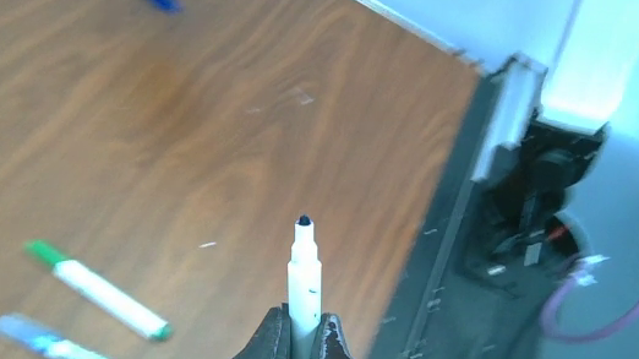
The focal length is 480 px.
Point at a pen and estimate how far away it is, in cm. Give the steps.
Pixel: (96, 288)
Edges: (29, 243), (167, 336)
Span in pixels = √((167 - 29)² + (336 - 243)²) = 166 px
Actual span ≈ 12.5 cm
Distance from the camera = focal length × actual span / span in pixels = 480 × 12.5 / 166 = 36.1 cm
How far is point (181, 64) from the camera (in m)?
0.491
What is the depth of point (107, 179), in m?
0.403
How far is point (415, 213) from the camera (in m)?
0.489
